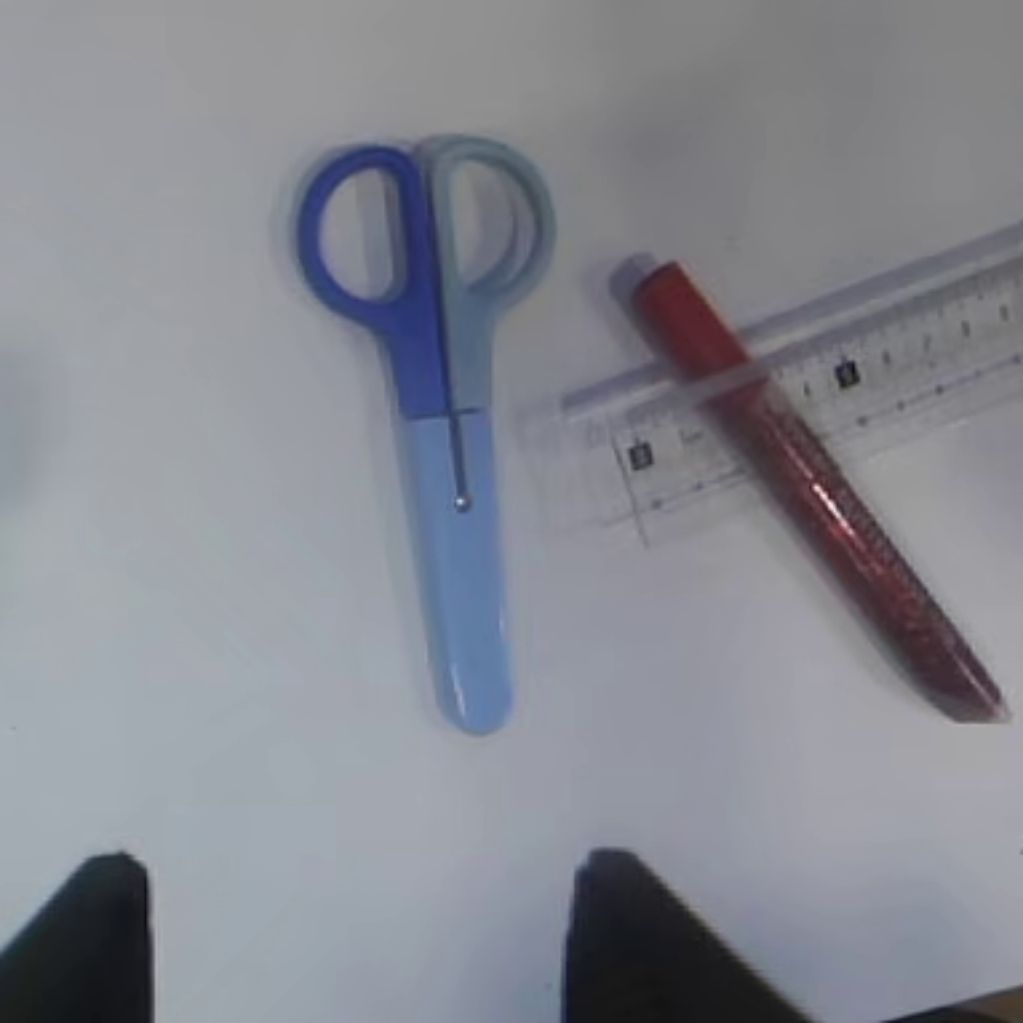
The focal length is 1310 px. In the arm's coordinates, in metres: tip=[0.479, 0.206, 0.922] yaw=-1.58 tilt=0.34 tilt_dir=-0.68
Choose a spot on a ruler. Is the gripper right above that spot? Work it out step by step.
Ruler: at (952, 335)
Going straight down, the gripper lands at: (188, 676)
Gap right in the picture ≈ 0.165 m
Gap up in the picture ≈ 0.074 m
Picture right, in the arm's axes = (cos(yaw), sin(yaw)) = (cos(-1.58), sin(-1.58)) = (-0.009, -1.000)
Picture up, in the arm's axes = (-sin(yaw), cos(yaw)) = (1.000, -0.009)
Move = gap right · picture right + gap up · picture up = 0.165 · (-0.009, -1.000) + 0.074 · (1.000, -0.009) = (0.073, -0.166) m
New position = tip + move = (0.479, 0.206) + (0.073, -0.166) = (0.552, 0.040) m
Distance to move = √(0.073² + (-0.166)²) = 0.181 m
Lined up (within 0.02 m)? 0.181 ≥ 0.02, so no
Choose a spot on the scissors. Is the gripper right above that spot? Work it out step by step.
Scissors: at (434, 321)
Going straight down, the gripper lands at: (188, 676)
Gap right in the picture ≈ 0.049 m
Gap up in the picture ≈ 0.072 m
Picture right, in the arm's axes = (cos(yaw), sin(yaw)) = (cos(-1.58), sin(-1.58)) = (-0.009, -1.000)
Picture up, in the arm's axes = (-sin(yaw), cos(yaw)) = (1.000, -0.009)
Move = gap right · picture right + gap up · picture up = 0.049 · (-0.009, -1.000) + 0.072 · (1.000, -0.009) = (0.072, -0.050) m
New position = tip + move = (0.479, 0.206) + (0.072, -0.050) = (0.551, 0.156) m
Distance to move = √(0.072² + (-0.050)²) = 0.088 m
Lined up (within 0.02 m)? 0.088 ≥ 0.02, so no
